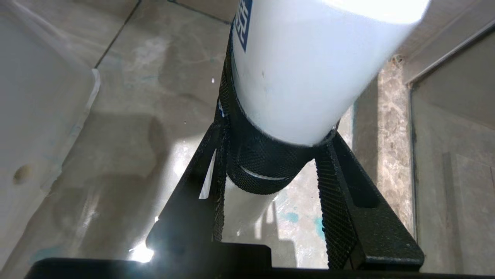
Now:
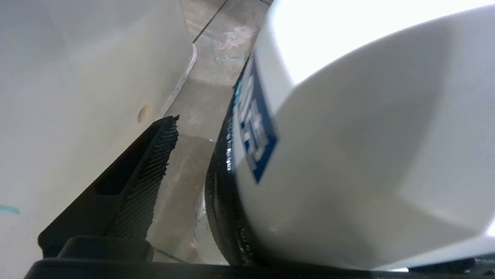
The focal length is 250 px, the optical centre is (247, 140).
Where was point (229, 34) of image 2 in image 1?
[139, 51]
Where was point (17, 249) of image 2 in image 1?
out of view
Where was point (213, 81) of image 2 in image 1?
[122, 111]
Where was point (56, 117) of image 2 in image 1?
out of view
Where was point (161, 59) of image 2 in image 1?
[34, 109]
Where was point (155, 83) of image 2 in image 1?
[33, 137]
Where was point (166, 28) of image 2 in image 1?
[27, 75]
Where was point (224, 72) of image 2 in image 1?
[134, 97]
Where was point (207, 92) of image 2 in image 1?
[115, 125]
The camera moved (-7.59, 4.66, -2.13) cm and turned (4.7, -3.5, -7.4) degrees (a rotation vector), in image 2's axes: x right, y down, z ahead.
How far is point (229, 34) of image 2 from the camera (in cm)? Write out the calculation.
In image 1: (139, 51)
Lens distortion: small
With the camera's turn undone = (139, 51) rotated by (-4.7, 3.5, 7.4) degrees = (170, 64)
Disparity in x = 170 - 229 = -59 px
Pixels from centre = 170 - 247 = -77 px
Depth = (focal length · move right - pixels from centre · move ahead) / disparity = (250 · (-7.59) - (-77) · (-2.13)) / (-59) = (-1897.5 - 164.01) / (-59) = -2061.51 / (-59) = 34.9 cm
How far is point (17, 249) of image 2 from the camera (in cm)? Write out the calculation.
In image 1: out of view, so can't triangulate
Depth ≈ 15.5 cm
